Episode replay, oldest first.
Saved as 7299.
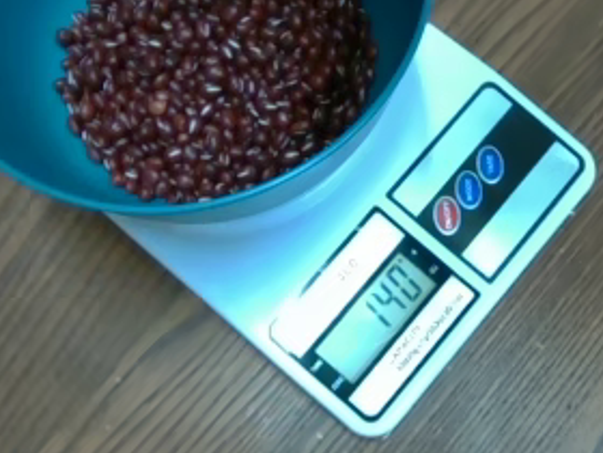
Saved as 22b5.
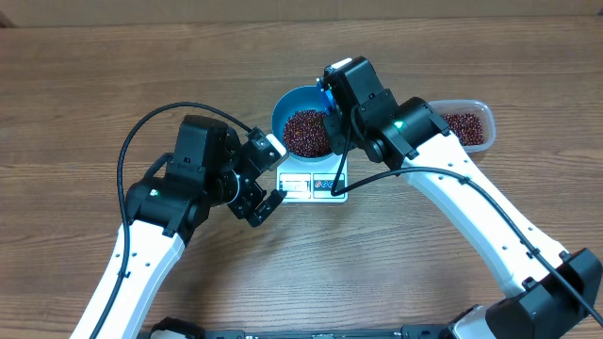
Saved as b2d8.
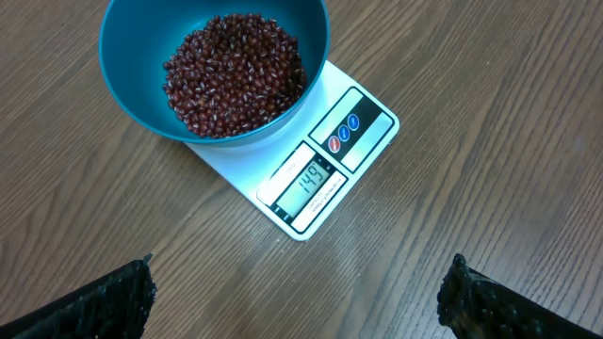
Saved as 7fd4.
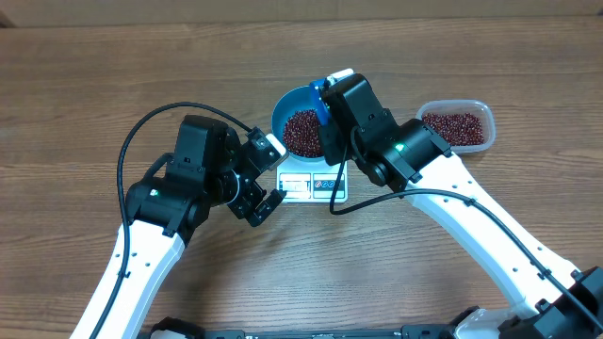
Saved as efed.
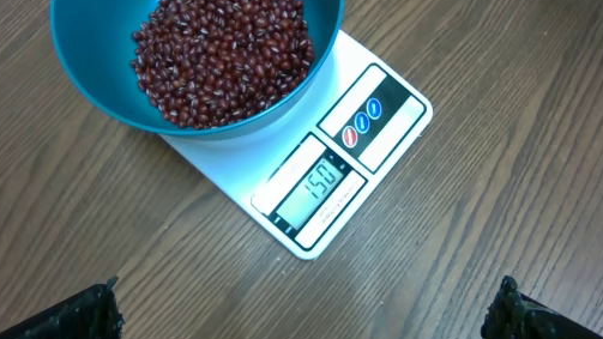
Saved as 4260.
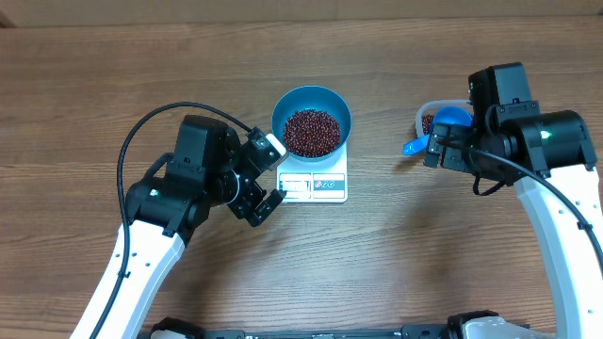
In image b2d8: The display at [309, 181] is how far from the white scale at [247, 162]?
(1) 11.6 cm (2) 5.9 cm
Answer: 2
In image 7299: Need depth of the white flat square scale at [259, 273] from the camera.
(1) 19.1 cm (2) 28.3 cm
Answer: 2
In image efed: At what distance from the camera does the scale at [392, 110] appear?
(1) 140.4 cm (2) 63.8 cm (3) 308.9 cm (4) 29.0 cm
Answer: 4
